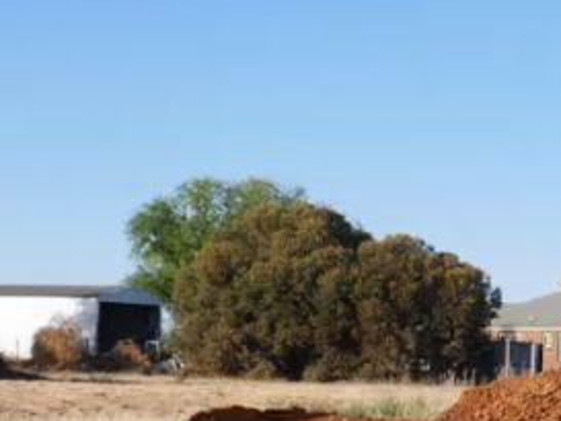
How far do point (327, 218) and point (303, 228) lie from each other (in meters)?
1.32

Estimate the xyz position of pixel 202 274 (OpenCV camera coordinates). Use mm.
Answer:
(-2232, 1850, 46086)

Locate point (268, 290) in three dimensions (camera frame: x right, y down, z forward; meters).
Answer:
(-0.33, 2.25, 44.48)

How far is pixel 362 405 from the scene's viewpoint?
21363 mm

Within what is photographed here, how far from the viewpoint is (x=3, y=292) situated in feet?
204

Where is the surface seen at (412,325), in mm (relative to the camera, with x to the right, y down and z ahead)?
(3562, 3115, 42742)

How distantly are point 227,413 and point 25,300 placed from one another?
2079 inches

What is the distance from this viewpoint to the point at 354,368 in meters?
43.3

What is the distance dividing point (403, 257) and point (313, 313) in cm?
303

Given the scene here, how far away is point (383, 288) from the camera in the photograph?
43.1 metres

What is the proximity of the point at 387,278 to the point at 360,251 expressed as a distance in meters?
1.52

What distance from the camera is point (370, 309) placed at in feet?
140

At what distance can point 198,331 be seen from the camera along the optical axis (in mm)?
46028

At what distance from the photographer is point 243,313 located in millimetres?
45163

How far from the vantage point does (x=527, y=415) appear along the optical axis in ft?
27.0

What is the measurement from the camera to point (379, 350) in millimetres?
42592
